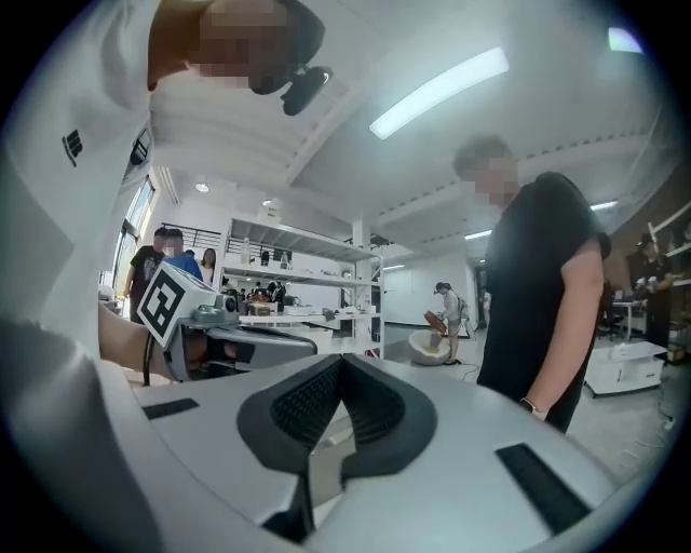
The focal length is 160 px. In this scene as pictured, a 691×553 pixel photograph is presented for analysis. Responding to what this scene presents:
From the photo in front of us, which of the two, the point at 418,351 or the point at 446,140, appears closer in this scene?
the point at 446,140

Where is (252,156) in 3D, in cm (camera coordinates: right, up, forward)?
(-116.0, 148.1, 167.2)

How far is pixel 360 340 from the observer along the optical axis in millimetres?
2328

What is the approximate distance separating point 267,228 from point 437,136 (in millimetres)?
2058

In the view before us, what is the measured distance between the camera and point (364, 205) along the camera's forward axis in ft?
9.308

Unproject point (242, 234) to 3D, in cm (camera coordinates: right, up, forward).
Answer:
(-106.2, 38.7, 154.8)

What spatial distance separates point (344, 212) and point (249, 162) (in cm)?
162.5

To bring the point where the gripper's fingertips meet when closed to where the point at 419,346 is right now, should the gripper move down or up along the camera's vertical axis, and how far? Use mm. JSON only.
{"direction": "down", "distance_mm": 1365}

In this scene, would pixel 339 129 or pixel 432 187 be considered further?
pixel 432 187

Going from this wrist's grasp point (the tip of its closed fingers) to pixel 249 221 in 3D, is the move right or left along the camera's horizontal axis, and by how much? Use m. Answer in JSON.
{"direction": "left", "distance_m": 0.802}

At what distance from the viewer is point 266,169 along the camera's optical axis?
187.6 cm

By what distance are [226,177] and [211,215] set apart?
5559mm

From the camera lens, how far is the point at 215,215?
5542mm

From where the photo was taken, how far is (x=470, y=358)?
8.149ft

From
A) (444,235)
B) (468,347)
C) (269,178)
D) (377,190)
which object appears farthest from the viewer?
(444,235)

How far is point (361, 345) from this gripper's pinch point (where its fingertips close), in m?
2.218

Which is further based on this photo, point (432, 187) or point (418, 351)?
point (418, 351)

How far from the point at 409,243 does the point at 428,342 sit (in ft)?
7.968

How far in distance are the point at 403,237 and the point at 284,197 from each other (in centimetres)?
284.1

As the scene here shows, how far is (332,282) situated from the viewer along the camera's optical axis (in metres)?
1.838

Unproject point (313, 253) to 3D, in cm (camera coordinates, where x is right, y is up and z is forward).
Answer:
(-39.2, 24.6, 217.3)

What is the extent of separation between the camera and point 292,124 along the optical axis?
131.7 centimetres

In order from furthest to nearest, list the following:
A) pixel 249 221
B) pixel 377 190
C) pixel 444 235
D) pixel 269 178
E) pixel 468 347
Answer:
pixel 444 235 > pixel 468 347 > pixel 377 190 > pixel 269 178 > pixel 249 221

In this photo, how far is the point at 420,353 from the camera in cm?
257.9

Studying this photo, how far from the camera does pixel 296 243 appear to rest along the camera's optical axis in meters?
1.807

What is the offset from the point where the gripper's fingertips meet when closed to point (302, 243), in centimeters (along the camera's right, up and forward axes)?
(-44.4, 36.9, 169.5)

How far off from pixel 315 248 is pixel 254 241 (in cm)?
73.7
